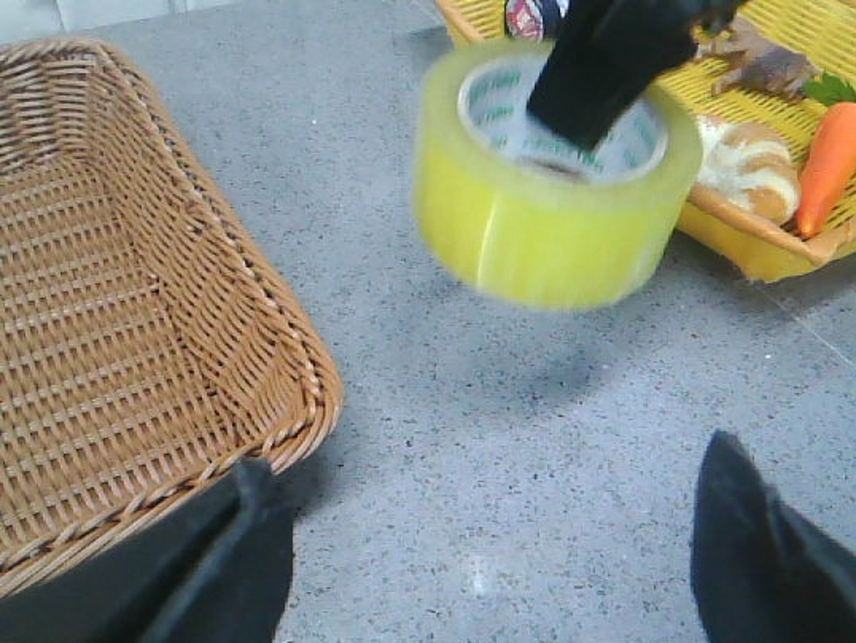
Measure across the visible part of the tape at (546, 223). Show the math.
Actual size ≈ 10.1 cm
Edge pixels: (418, 126), (670, 233)
Size in pixels = √((670 − 418)² + (233 − 126)²) = 274 px
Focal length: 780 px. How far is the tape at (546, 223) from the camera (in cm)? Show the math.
Depth = focal length × actual size ÷ size in pixels = 780 × 10.1 ÷ 274 = 28.8 cm
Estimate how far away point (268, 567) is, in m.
0.098
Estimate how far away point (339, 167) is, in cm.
51.7
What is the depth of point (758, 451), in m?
0.384
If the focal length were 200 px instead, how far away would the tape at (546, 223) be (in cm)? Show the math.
Depth = focal length × actual size ÷ size in pixels = 200 × 10.1 ÷ 274 = 7.4 cm
